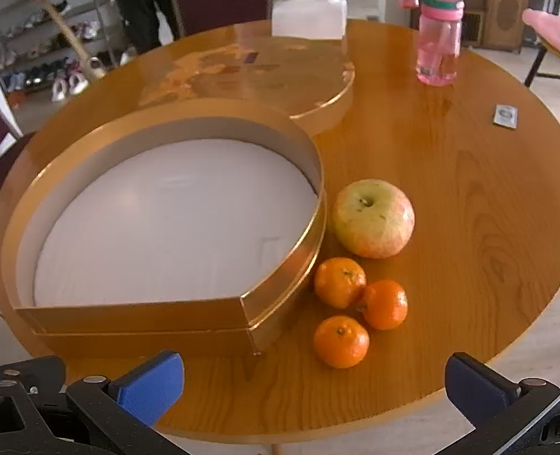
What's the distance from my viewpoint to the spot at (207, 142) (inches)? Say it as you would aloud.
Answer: Twenty-two inches
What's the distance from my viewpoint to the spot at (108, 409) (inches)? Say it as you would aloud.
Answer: Three inches
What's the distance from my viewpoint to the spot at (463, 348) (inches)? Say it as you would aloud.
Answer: Thirteen inches
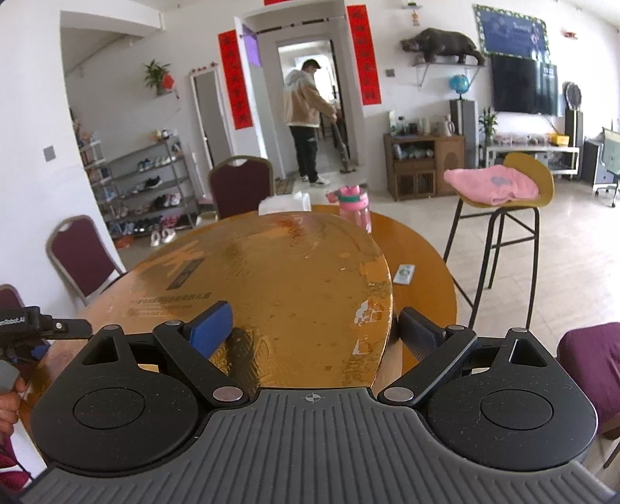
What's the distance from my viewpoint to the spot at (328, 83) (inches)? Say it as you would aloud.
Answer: One hundred thirty-eight inches
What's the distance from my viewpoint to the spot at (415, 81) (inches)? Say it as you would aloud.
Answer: Ninety-nine inches
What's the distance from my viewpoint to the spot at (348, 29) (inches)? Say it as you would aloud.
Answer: Ninety inches
